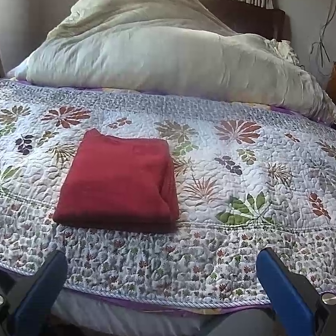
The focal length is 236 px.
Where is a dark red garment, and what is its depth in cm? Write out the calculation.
Location: (119, 183)
Edge pixels: (67, 175), (176, 191)
Apparent size = √((176 - 67)² + (191 - 175)²) = 110 px
True size ≈ 24.0 cm
Distance from the camera = focal length · true size / apparent size = 236 · 24.0 / 110 = 51.5 cm
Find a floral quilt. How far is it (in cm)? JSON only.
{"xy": [258, 198], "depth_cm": 51.5}
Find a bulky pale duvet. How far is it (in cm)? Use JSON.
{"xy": [173, 48], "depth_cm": 85.3}
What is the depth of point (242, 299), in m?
0.371
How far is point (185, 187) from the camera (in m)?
0.540
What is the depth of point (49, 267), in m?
0.100
